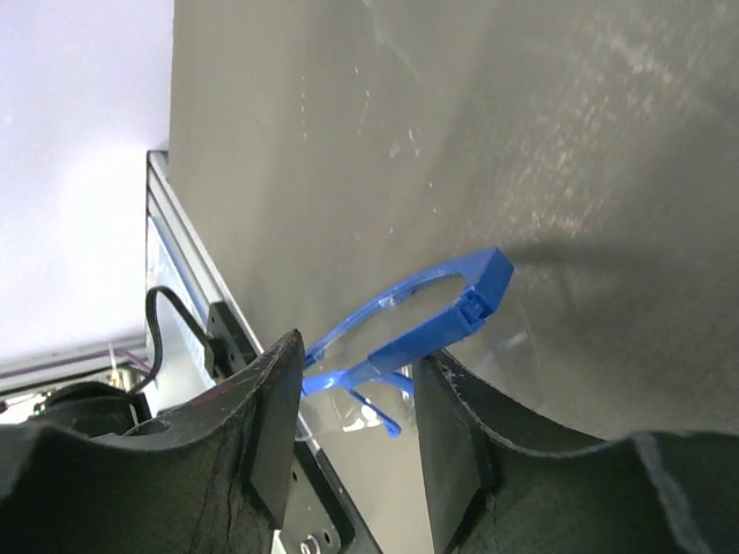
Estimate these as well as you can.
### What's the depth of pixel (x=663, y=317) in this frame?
About 10.9 centimetres

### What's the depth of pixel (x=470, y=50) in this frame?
About 14.0 centimetres

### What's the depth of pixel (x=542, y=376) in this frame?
About 13.9 centimetres

